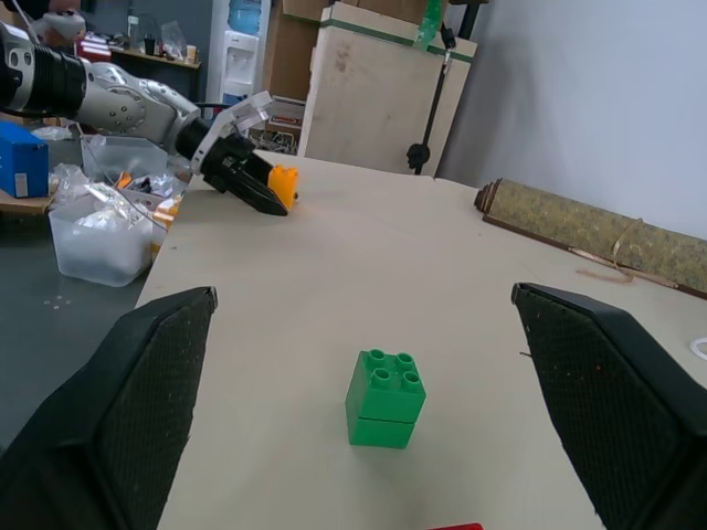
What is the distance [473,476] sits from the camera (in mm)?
223

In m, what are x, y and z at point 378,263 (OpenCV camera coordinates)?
(0.030, 0.001, 0.431)

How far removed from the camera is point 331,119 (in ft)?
4.07

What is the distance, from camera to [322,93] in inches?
47.40

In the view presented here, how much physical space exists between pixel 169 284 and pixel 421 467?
213 millimetres

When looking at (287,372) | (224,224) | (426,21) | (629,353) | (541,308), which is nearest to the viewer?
(629,353)

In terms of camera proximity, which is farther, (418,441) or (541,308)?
(418,441)

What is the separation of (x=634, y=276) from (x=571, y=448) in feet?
1.96

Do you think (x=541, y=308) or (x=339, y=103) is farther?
(x=339, y=103)

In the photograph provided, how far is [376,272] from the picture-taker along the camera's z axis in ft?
1.35

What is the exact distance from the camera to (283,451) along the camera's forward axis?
21.3cm

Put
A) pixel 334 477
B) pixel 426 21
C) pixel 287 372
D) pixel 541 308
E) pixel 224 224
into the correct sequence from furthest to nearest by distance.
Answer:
pixel 426 21
pixel 224 224
pixel 287 372
pixel 334 477
pixel 541 308

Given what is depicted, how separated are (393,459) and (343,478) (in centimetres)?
3.1

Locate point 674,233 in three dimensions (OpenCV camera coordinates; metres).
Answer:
(0.449, -0.039, 0.592)

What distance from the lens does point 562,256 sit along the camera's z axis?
580mm

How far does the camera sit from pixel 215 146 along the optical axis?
0.46 m

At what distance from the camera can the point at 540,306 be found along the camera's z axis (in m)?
0.09

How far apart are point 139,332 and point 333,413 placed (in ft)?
0.62

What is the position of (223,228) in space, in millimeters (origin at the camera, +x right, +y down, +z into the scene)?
(-121, -33, 422)

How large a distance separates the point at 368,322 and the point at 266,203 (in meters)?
0.21

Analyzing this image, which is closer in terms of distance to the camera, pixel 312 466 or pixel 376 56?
pixel 312 466

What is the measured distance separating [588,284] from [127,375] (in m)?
0.55

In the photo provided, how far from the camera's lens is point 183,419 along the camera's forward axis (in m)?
0.08
